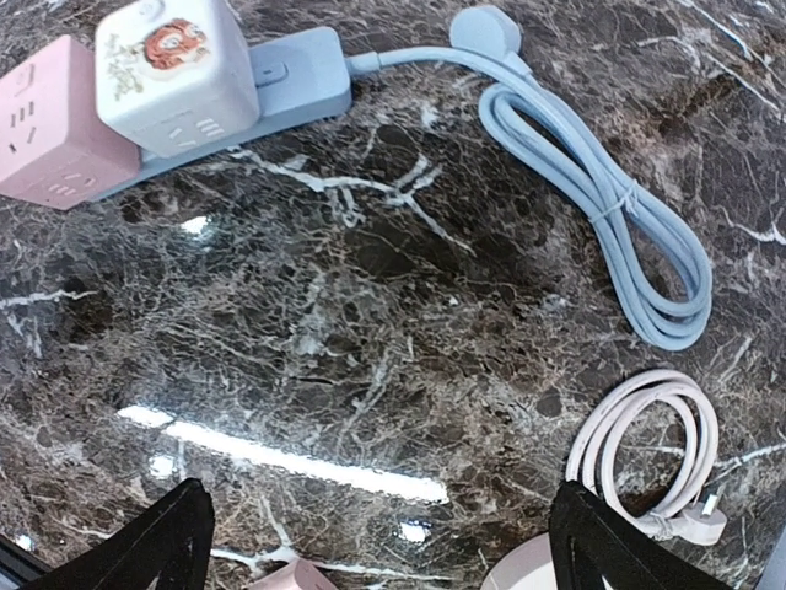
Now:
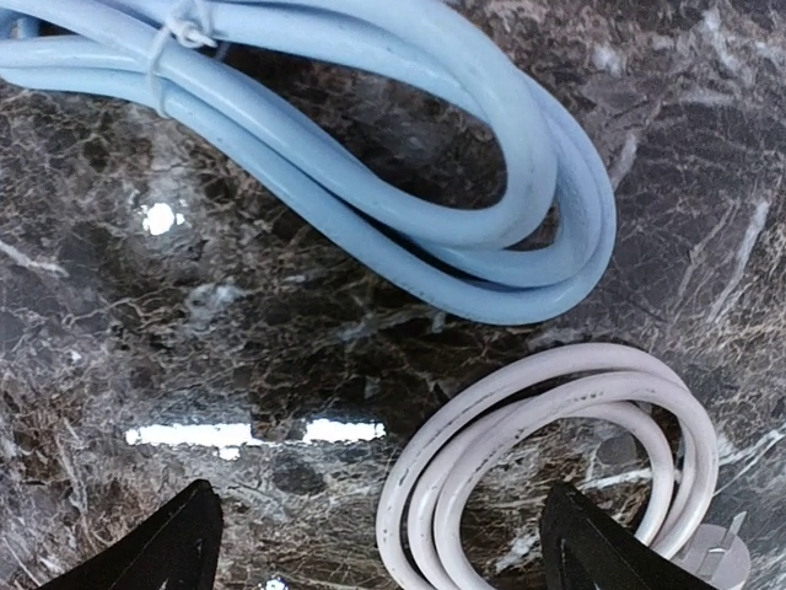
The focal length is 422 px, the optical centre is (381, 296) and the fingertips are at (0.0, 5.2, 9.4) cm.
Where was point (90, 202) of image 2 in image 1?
[510, 227]
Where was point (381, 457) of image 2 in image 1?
[591, 401]
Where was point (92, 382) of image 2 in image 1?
[457, 320]
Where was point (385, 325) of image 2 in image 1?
[616, 338]
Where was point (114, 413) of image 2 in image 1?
[461, 343]
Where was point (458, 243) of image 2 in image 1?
[666, 313]
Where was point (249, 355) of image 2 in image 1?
[561, 334]
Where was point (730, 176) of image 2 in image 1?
[738, 322]
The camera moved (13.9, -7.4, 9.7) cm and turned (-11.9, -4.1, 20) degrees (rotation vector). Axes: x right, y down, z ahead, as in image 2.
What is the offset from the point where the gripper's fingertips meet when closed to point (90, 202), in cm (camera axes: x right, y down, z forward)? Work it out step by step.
Same point in image 1: (510, 227)
Lens distortion: too large to triangulate
Depth by eye ≈ 9.6 cm
Right of the camera ≈ -8.1 cm
Down from the camera ≈ -2.6 cm
From the fingertips = (right, down, depth) − fingertips = (-8.1, -2.6, 9.6) − (0.0, 5.2, 9.4) = (-8.1, -7.8, 0.2) cm
Between the fingers? no
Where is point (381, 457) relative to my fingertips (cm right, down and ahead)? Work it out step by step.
Same point in image 1: (591, 401)
Lens distortion: too large to triangulate
Depth by eye ≈ 11.0 cm
Right of the camera ≈ 0.0 cm
Down from the camera ≈ 4.4 cm
From the fingertips = (right, down, depth) − fingertips = (0.0, 4.4, 11.0) − (0.0, 5.2, 9.4) = (0.0, -0.8, 1.6) cm
Between the fingers? no
